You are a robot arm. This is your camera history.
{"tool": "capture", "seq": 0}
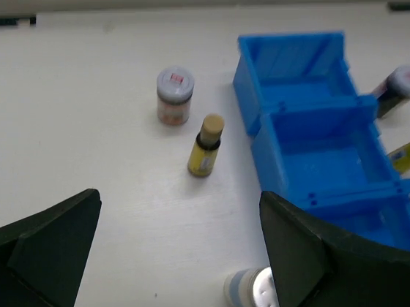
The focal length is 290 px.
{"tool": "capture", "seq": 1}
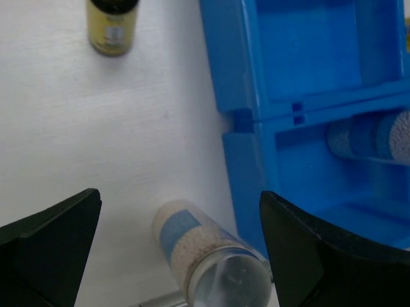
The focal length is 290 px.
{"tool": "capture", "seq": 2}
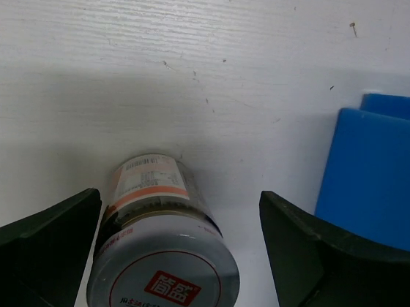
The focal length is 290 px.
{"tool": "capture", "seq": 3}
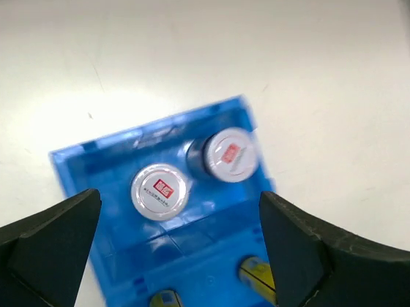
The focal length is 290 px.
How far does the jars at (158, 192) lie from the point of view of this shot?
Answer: Roughly 30.1cm
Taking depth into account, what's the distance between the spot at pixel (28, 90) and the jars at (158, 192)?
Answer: Roughly 22.1cm
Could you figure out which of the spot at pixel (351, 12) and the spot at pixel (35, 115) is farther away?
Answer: The spot at pixel (351, 12)
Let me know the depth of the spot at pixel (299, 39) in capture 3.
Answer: Roughly 48.4cm
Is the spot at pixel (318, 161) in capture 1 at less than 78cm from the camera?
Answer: Yep
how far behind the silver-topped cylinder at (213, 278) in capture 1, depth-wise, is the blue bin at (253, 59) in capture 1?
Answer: Roughly 4.3cm
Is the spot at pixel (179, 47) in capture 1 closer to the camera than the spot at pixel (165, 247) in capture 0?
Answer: Yep
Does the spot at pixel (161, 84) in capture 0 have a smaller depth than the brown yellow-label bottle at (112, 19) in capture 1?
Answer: Nope
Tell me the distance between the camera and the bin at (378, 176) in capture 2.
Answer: Roughly 17.4cm
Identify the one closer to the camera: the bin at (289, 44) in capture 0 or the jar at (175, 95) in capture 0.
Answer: The jar
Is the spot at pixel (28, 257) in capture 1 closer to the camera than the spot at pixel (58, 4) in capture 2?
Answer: Yep
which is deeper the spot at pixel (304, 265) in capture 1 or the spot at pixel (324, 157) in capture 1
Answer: The spot at pixel (324, 157) in capture 1
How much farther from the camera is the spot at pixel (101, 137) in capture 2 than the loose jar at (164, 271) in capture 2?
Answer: Roughly 7.2cm
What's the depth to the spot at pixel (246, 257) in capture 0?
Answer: Roughly 45.8cm
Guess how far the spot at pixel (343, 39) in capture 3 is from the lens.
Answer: Roughly 51.1cm
